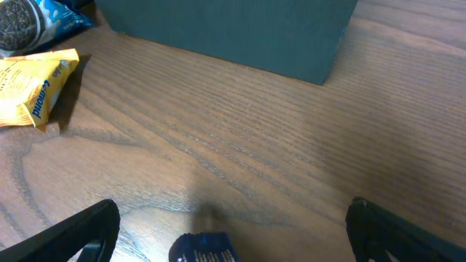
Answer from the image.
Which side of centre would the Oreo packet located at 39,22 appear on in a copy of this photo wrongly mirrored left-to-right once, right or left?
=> right
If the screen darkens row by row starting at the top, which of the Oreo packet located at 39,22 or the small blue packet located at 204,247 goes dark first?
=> the Oreo packet
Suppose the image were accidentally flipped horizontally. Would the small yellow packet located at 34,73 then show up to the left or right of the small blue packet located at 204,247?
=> right
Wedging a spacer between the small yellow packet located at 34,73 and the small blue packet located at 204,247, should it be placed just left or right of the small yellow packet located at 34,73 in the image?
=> right
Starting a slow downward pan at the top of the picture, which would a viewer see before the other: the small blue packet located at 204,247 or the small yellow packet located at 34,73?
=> the small yellow packet
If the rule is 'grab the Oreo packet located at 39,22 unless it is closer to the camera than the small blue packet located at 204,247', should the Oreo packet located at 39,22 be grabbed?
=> yes
